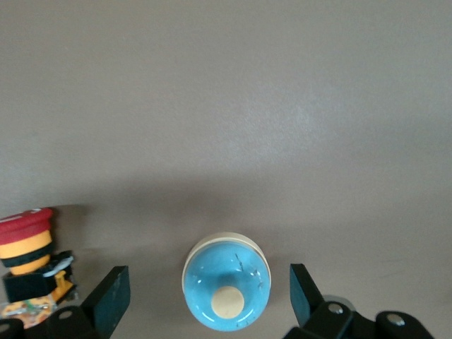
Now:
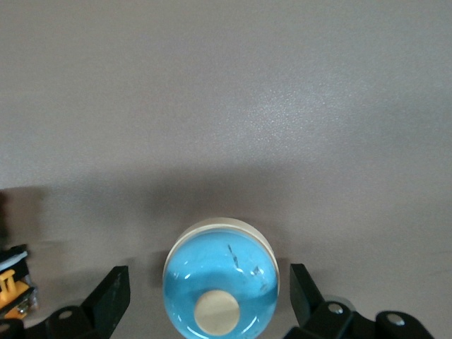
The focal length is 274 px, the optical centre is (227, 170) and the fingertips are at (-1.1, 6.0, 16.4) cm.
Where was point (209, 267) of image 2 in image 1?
[221, 270]
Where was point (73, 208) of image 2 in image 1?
[109, 220]
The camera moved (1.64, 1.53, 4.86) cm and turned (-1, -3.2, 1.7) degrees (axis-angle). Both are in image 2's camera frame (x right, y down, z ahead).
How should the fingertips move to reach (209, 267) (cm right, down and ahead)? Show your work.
Same point in image 1: (221, 270)
Lens distortion: small
Corrected for the turn = (221, 270) rotated by (1, 3.2, -1.7) degrees = (239, 265)
Disparity in x = 239 − 209 = 30 px
Pixels from centre = 239 − 227 = 12 px
Depth = (focal length × move right − pixels from centre × move ahead) / disparity = (274 × 1.64 − 12 × 4.86) / 30 = (449.36 − 58.32) / 30 = 391.04 / 30 = 13.0 cm
Right of the camera = (x − centre x) × depth / focal length = (209 − 227) × 13.0 / 274 = -0.9 cm
Down from the camera = (y − centre y) × depth / focal length = (267 − 170) × 13.0 / 274 = 4.6 cm
From the fingertips = (right, down, depth) − fingertips = (-0.9, 4.6, 13.0) − (-1.1, 6.0, 16.4) = (0.2, -1.4, -3.4) cm
Between the fingers? maybe
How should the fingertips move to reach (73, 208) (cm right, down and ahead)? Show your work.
Same point in image 1: (109, 220)
Lens distortion: small
Corrected for the turn = (109, 220) rotated by (1, 3.2, -1.7) degrees = (128, 217)
Disparity in x = 128 − 73 = 55 px
Pixels from centre = 128 − 227 = -99 px
Depth = (focal length × move right − pixels from centre × move ahead) / disparity = (274 × 1.64 − (-99) × 4.86) / 55 = (449.36 − (-481.14)) / 55 = 930.5 / 55 = 16.9 cm
Right of the camera = (x − centre x) × depth / focal length = (73 − 227) × 16.9 / 274 = -9.5 cm
Down from the camera = (y − centre y) × depth / focal length = (208 − 170) × 16.9 / 274 = 2.3 cm
From the fingertips = (right, down, depth) − fingertips = (-9.5, 2.3, 16.9) − (-1.1, 6.0, 16.4) = (-8.4, -3.7, 0.5) cm
Between the fingers? no
